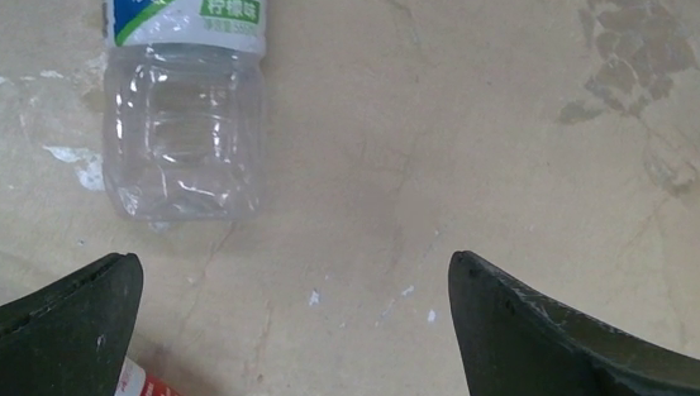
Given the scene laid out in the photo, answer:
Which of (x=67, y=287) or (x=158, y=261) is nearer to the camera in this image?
(x=67, y=287)

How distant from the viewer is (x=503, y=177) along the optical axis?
12.77 inches

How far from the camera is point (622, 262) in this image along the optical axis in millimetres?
361

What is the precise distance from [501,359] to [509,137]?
233 millimetres

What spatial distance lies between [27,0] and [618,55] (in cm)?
33.3

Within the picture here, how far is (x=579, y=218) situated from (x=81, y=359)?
309mm

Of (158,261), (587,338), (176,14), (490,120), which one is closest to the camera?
(587,338)

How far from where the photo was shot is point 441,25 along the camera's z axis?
30.2 cm

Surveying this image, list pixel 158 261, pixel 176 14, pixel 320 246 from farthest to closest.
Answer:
pixel 320 246 > pixel 158 261 > pixel 176 14

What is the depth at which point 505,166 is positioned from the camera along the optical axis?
0.324 meters

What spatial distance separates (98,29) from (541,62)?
24.5 cm

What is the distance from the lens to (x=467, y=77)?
0.310 m

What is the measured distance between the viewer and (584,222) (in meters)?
0.348

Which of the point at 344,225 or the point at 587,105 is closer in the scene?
the point at 344,225

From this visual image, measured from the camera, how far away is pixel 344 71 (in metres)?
0.285

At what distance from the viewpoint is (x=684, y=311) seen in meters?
0.384

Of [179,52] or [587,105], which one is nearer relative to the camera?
[179,52]

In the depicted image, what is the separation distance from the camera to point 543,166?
33.4 cm

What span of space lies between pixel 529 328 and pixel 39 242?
0.742 feet

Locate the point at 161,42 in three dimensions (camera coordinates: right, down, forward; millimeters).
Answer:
(-69, -57, 192)

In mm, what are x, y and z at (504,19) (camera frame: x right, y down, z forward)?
(89, -103, 315)

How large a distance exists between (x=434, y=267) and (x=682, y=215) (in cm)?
18.8

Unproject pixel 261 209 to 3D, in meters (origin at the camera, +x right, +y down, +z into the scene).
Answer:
(-0.045, 0.006, 0.277)
